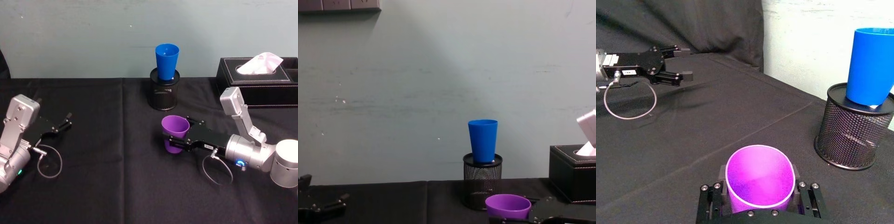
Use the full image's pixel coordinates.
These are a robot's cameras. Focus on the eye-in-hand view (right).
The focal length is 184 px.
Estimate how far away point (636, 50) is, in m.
0.68
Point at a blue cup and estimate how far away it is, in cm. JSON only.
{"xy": [871, 65], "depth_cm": 19.8}
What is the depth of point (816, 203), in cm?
12.8
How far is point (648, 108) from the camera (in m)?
0.42
